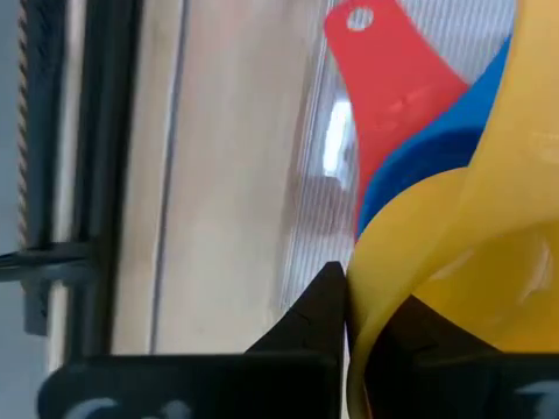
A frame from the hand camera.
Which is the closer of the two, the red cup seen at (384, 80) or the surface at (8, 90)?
the red cup seen at (384, 80)
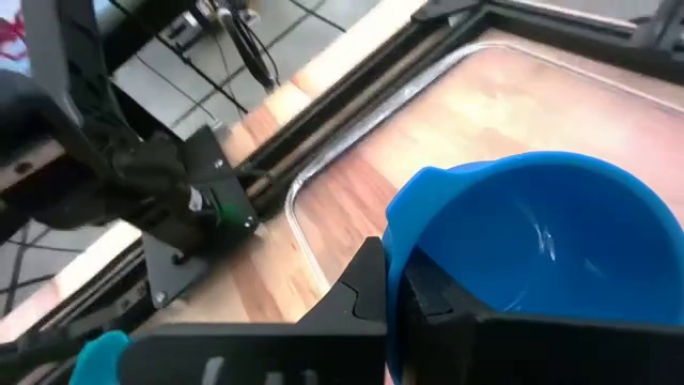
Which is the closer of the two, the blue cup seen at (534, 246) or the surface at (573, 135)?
the blue cup seen at (534, 246)
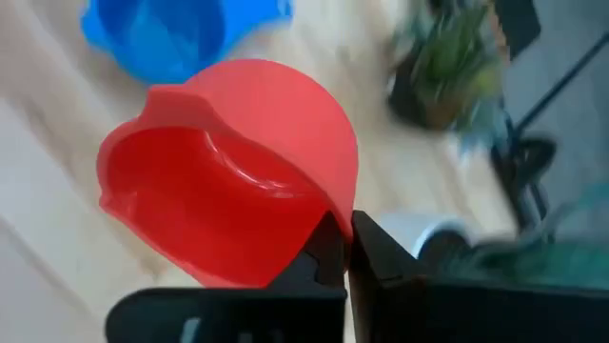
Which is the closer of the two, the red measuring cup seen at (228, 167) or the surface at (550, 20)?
the red measuring cup seen at (228, 167)
